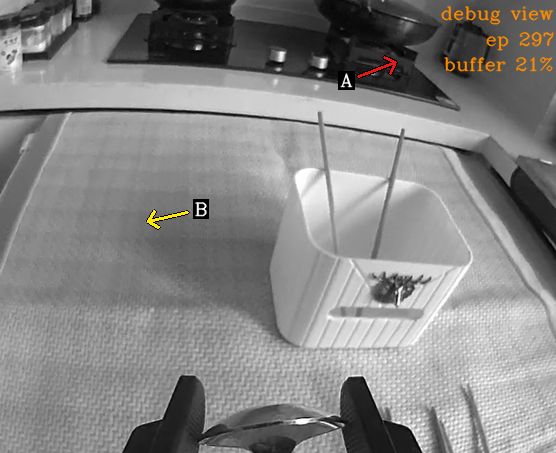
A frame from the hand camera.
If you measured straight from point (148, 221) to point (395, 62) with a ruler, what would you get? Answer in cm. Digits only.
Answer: 74.8
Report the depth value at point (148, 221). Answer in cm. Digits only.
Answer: 51.2
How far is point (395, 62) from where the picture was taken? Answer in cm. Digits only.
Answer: 96.5
